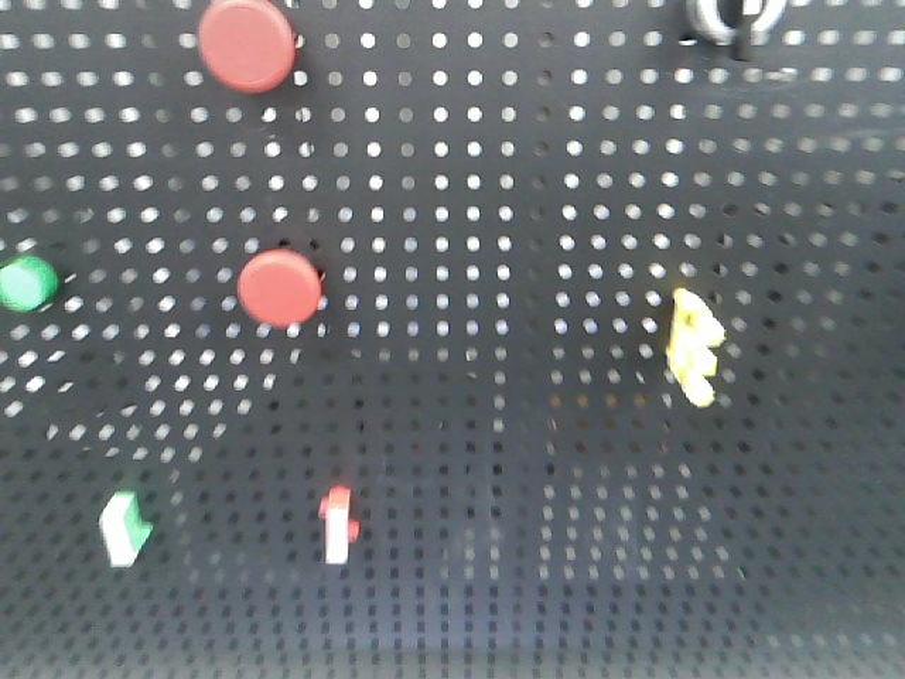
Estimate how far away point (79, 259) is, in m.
0.341
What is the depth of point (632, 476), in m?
0.403
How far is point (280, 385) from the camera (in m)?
0.372
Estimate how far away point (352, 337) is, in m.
0.362
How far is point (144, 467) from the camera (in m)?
0.397
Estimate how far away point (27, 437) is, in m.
0.385
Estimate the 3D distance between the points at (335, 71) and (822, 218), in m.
0.241
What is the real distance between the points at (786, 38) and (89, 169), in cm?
31.7
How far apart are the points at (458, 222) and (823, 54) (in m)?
0.177
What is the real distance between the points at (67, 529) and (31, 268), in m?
0.171
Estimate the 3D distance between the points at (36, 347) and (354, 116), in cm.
20.7
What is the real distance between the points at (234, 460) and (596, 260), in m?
0.228
